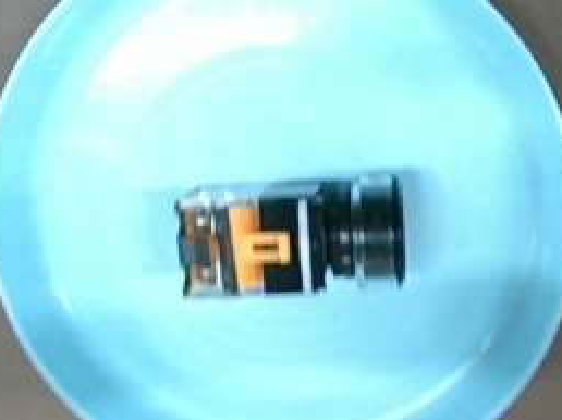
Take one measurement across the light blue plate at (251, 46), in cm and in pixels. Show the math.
Physical size ≈ 18.4 cm
Edge pixels: (14, 74), (550, 341)
Apparent size = √((550 - 14)² + (341 - 74)²) = 599 px
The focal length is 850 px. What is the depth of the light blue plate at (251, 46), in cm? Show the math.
Depth = focal length · physical size / apparent size = 850 · 18.4 / 599 = 26.1 cm
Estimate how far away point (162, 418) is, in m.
0.291
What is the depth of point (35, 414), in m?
0.302
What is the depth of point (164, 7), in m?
0.257
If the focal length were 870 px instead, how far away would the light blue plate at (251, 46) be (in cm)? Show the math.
Depth = focal length · physical size / apparent size = 870 · 18.4 / 599 = 26.7 cm
